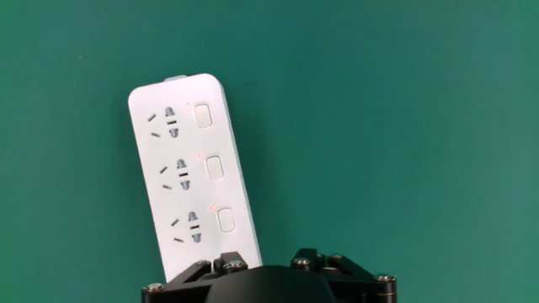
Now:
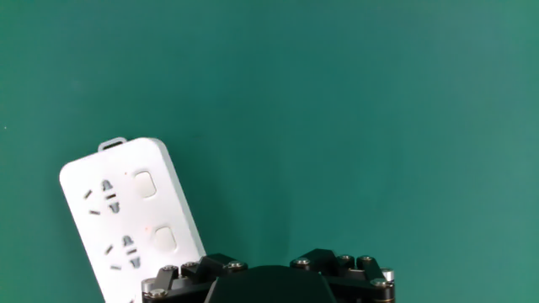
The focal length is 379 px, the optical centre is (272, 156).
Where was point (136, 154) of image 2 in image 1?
[198, 87]
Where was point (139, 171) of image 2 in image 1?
[199, 103]
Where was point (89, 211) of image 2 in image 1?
[151, 133]
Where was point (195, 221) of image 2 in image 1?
[240, 161]
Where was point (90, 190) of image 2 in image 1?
[154, 114]
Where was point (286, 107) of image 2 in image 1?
[336, 67]
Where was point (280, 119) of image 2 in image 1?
[329, 77]
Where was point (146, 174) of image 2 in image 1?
[205, 107]
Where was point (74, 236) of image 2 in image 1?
[130, 160]
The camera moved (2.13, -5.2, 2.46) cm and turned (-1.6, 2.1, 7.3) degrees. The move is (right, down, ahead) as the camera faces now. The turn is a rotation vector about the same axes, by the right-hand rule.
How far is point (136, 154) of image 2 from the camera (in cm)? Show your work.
In image 1: (198, 87)
Lens distortion: small
Without the rotation = (198, 87) rotated by (1.6, -2.1, -7.3) degrees = (174, 86)
Shift in y = 86 - 154 = -68 px
Pixels from centre = 86 - 156 = -70 px
Depth = (focal length * move down - pixels from centre * move ahead) / shift = (379 * (-5.2) - (-70) * 2.46) / (-68) = (-1970.8 - (-172.2)) / (-68) = -1798.6 / (-68) = 26.4 cm
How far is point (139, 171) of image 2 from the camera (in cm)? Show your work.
In image 1: (199, 103)
Lens distortion: small
Without the rotation = (199, 103) rotated by (1.6, -2.1, -7.3) degrees = (177, 102)
Shift in y = 102 - 171 = -69 px
Pixels from centre = 102 - 156 = -54 px
Depth = (focal length * move down - pixels from centre * move ahead) / shift = (379 * (-5.2) - (-54) * 2.46) / (-69) = (-1970.8 - (-132.84)) / (-69) = -1837.96 / (-69) = 26.6 cm
